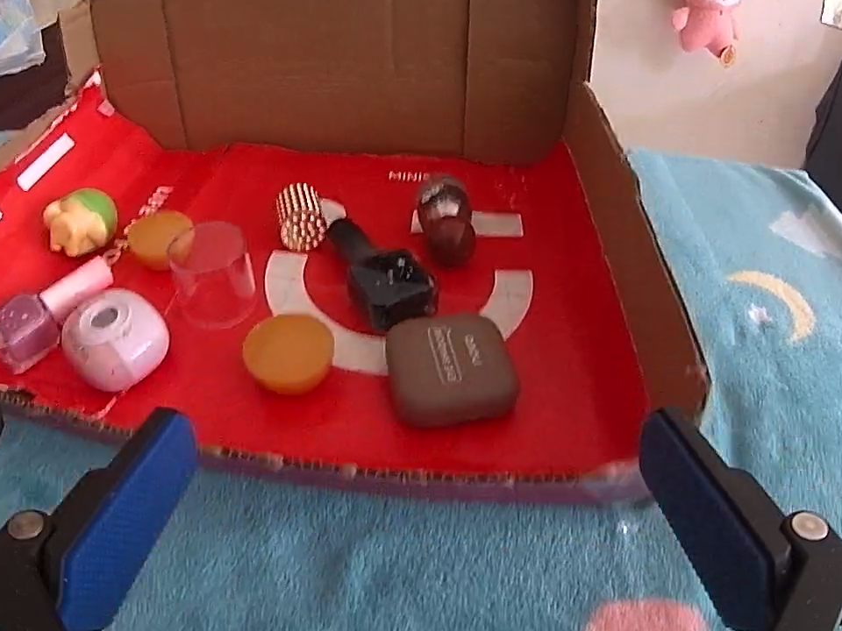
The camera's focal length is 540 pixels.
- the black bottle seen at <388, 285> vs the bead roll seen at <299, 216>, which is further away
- That would be the bead roll.
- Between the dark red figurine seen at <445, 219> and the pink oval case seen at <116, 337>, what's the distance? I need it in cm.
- Roughly 16.9 cm.
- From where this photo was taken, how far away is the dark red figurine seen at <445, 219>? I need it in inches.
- That's 10.9 in.
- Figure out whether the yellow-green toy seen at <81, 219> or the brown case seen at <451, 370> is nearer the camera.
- It's the brown case.
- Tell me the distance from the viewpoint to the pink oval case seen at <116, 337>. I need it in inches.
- About 7.8 in.
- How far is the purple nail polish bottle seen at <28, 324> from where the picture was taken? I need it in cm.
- 20.7 cm from the camera.
